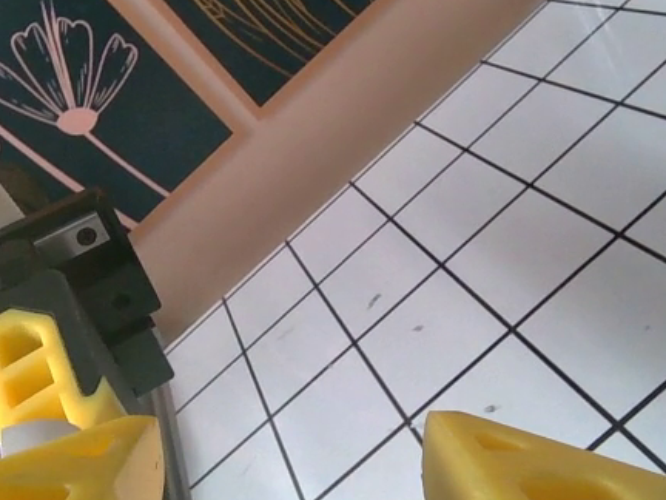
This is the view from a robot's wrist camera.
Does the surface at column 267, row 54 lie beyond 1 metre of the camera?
No
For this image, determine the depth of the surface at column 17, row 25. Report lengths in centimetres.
57.6 centimetres
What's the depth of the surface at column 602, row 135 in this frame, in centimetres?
51.4 centimetres
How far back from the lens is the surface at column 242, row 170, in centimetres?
72.9 centimetres
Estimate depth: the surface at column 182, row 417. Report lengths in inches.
24.3 inches
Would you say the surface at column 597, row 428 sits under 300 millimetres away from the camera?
No
